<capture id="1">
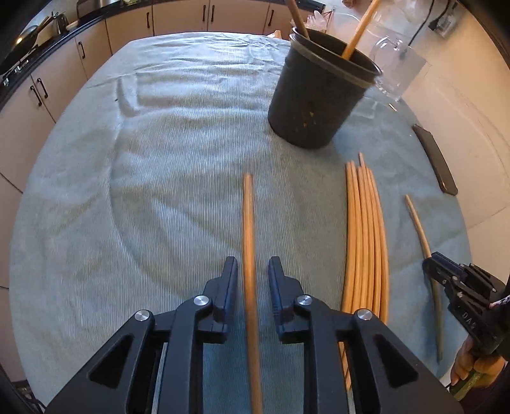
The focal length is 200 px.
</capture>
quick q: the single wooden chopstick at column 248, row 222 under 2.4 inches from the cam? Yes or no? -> No
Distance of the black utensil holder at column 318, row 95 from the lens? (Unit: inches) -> 4.9 inches or so.
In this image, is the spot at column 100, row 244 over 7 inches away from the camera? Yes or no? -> No
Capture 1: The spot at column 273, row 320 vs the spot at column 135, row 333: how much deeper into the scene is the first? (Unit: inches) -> My estimate is 2.6 inches.
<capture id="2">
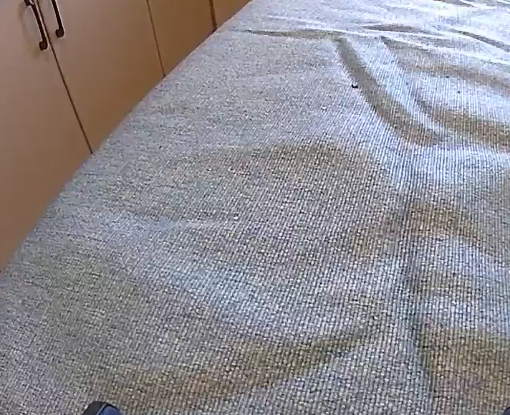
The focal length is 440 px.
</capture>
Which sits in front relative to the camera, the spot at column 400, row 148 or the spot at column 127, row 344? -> The closer one is the spot at column 127, row 344.
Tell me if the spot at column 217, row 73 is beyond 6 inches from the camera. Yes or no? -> Yes
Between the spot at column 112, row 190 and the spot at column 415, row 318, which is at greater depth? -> The spot at column 112, row 190 is farther.
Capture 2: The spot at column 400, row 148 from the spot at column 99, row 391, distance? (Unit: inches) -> roughly 5.9 inches
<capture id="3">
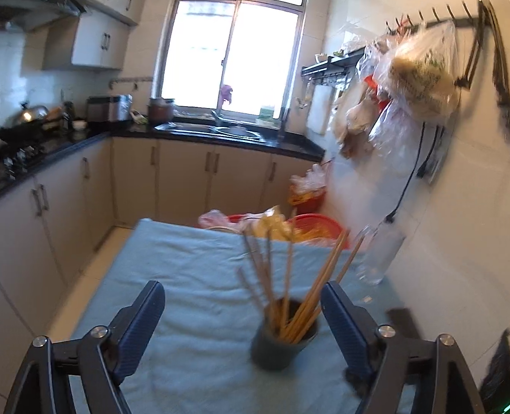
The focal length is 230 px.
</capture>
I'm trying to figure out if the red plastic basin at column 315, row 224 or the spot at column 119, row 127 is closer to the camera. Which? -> Looks like the red plastic basin at column 315, row 224.
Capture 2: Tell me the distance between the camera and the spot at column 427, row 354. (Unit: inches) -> Maybe 4.5 inches.
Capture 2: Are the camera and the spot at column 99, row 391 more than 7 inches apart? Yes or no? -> No
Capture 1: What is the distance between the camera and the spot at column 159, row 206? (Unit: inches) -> Roughly 5.3 inches.
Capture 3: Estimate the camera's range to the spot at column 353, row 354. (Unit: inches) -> Its depth is about 2.9 inches.
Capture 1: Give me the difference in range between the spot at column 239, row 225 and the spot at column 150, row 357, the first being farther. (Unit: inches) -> Just about 3.5 inches.
